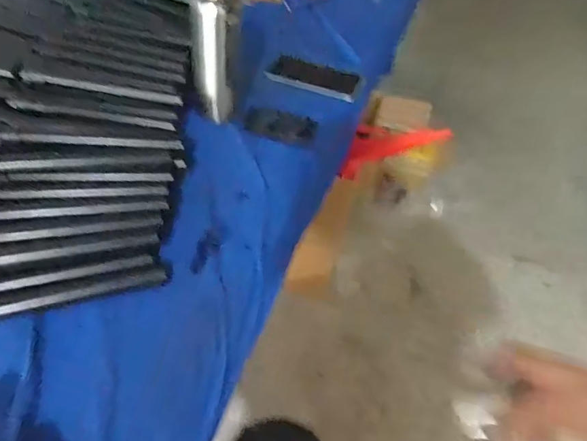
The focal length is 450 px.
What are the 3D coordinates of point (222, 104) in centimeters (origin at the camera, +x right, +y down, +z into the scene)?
(-11.5, -18.4, 69.6)

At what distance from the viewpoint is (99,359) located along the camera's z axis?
44.5 cm

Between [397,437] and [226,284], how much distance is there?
81.2cm

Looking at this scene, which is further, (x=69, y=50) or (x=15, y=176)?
(x=69, y=50)

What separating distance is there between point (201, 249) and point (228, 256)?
35 millimetres

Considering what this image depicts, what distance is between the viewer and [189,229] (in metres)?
0.556

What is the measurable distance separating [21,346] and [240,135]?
419 millimetres

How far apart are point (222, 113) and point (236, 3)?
0.168 metres

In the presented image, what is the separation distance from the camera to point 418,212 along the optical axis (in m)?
1.567

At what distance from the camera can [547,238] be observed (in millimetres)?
1769

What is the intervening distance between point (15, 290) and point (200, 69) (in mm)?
403

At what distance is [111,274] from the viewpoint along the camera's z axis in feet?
1.656

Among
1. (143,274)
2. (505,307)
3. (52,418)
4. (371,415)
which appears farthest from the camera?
(505,307)

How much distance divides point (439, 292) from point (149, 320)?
1240 mm

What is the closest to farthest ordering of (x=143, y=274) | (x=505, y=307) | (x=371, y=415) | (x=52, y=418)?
(x=52, y=418) < (x=143, y=274) < (x=371, y=415) < (x=505, y=307)

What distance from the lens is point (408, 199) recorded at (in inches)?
60.66

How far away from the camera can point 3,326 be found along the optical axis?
447mm

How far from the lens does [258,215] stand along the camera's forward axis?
57.7 centimetres

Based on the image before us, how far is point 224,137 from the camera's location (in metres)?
0.690

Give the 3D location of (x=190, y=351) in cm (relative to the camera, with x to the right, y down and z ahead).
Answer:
(-11.0, 13.6, 46.5)

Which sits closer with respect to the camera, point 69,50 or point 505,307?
point 69,50

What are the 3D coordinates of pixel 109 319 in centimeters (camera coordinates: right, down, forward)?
(-20.4, 10.9, 47.5)

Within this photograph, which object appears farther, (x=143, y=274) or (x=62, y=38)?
(x=62, y=38)
